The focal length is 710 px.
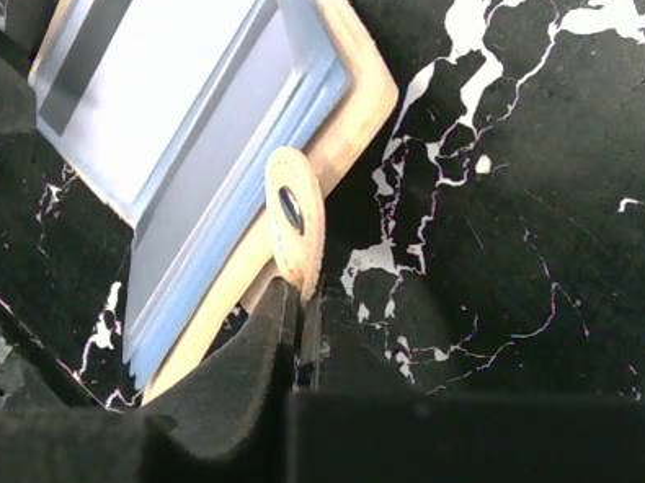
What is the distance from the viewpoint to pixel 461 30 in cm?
17.5

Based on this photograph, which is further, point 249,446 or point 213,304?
point 213,304

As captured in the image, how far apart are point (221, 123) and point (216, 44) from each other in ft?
0.097

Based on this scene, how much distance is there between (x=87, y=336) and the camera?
0.257m

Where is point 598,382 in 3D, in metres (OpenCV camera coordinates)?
(0.067, 0.034, 0.170)

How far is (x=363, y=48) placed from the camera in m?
0.154

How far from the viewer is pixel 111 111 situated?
8.91 inches

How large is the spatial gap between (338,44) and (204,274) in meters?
0.061

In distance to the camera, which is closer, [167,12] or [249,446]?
[249,446]

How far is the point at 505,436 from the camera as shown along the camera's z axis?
0.108 feet

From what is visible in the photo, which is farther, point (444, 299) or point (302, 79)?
point (444, 299)

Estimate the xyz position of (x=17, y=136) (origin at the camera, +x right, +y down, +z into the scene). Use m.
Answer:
(-0.113, -0.039, 0.263)

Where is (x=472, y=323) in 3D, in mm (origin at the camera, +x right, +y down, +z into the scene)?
(39, 21, 184)

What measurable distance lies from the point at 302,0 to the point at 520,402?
15.4 centimetres

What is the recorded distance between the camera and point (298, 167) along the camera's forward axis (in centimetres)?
14.4

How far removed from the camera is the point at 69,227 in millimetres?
255

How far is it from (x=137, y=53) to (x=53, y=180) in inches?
2.64

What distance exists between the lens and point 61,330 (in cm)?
26.3

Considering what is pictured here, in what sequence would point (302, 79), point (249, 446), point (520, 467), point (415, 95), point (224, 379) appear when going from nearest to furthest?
point (520, 467), point (249, 446), point (224, 379), point (302, 79), point (415, 95)

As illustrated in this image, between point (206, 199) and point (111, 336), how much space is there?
0.101 metres

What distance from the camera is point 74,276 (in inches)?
10.09

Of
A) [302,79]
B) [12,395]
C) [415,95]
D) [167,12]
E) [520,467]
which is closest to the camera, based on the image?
[520,467]

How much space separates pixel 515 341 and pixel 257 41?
101mm
